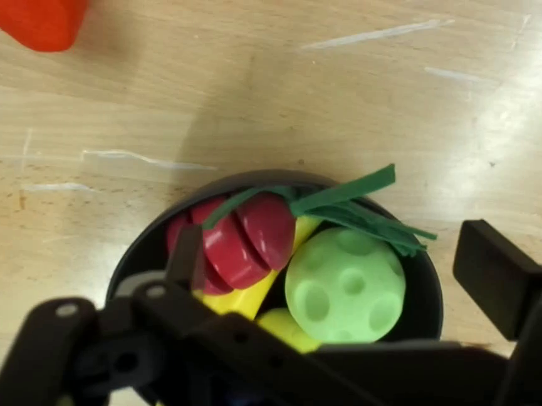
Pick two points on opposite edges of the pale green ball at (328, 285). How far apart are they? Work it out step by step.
True size ≈ 5.9 cm
Edge pixels: (286, 285), (406, 285)
Apparent size = 406 - 286 = 120 px
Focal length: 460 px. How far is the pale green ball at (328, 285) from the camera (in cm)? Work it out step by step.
Distance = focal length · true size / apparent size = 460 · 5.9 / 120 = 22.6 cm
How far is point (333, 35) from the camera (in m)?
0.231
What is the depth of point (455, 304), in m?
0.306
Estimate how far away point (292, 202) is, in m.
0.214
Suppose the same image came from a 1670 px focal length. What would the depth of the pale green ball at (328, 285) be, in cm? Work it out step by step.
Distance = focal length · true size / apparent size = 1670 · 5.9 / 120 = 82.1 cm
